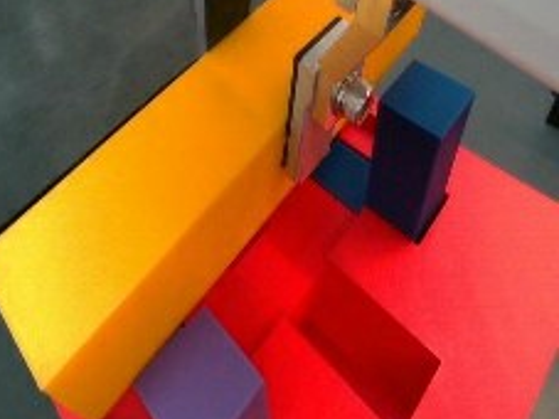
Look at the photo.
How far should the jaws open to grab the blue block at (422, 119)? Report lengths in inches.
A gripper closing on the blue block at (422, 119) needs an opening of about 1.5 inches.
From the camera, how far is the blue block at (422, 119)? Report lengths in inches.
Along the camera's viewing axis, the blue block at (422, 119) is 6.4 inches out.
